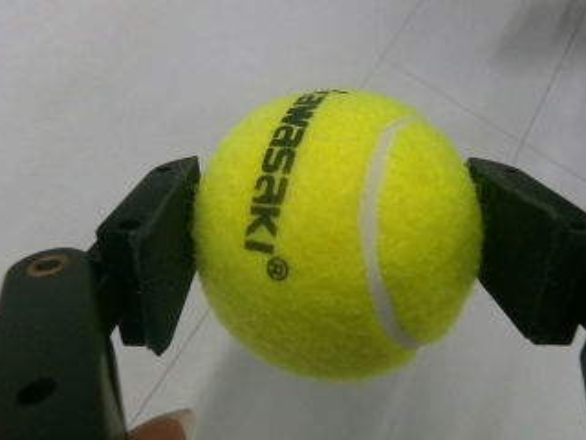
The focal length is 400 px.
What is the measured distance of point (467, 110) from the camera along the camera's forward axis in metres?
0.22

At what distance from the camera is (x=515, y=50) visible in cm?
24.2

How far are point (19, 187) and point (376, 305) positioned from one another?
0.17 meters

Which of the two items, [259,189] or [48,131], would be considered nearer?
[259,189]

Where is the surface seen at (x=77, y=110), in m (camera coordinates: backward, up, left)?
(-0.196, 0.053, 0.104)

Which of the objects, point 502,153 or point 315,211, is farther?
point 502,153

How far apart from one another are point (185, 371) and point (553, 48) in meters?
0.28

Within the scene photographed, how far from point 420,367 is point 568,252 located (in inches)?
4.65

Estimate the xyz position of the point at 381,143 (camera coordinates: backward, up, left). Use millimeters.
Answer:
(-81, 16, -18)

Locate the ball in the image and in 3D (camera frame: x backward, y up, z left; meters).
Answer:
(337, 231), at (-0.076, -0.002, -0.009)

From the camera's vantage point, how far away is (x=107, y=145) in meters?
0.19

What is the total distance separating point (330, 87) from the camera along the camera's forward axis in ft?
0.71

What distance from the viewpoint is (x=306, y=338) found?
8.1cm

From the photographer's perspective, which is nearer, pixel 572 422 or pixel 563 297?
pixel 563 297

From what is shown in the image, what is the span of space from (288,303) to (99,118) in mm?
163

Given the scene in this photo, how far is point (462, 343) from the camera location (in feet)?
0.59

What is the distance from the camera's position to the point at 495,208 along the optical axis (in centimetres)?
9.4

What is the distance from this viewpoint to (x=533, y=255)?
81 mm
